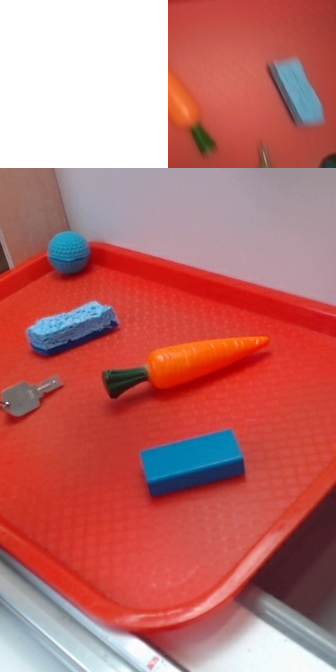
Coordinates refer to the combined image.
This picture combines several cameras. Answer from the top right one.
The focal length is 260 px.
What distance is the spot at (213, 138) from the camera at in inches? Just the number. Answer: 10.1
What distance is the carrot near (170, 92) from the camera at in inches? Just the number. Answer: 9.4
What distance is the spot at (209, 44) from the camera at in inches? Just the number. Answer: 10.3
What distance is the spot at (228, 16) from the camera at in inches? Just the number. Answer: 10.5
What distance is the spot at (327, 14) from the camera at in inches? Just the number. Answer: 11.2
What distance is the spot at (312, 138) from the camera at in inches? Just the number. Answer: 10.7
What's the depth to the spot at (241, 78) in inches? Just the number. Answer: 10.4
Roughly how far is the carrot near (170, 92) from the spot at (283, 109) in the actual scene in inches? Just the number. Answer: 4.6
